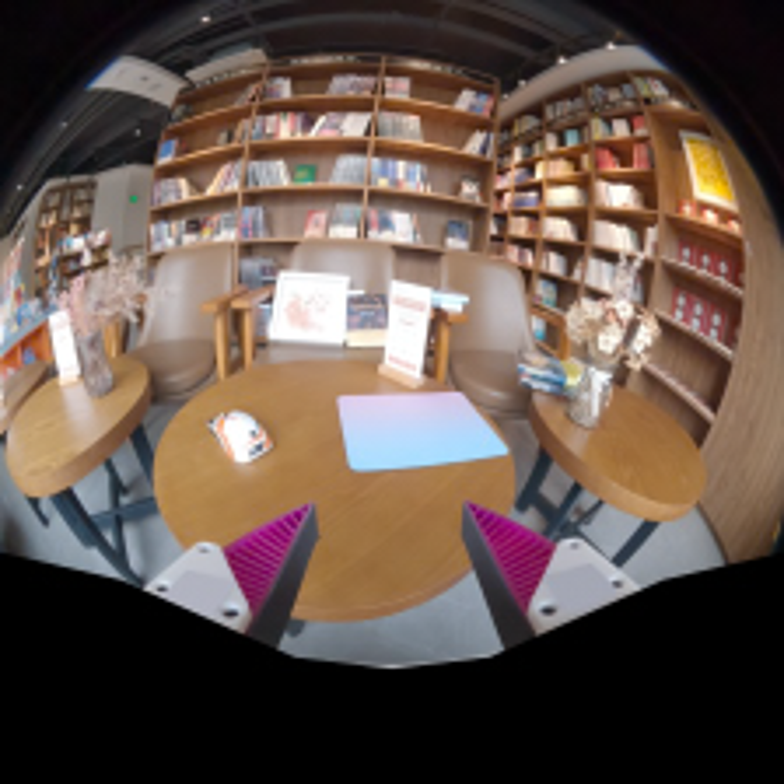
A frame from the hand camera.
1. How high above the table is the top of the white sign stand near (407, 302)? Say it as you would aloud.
nineteen centimetres
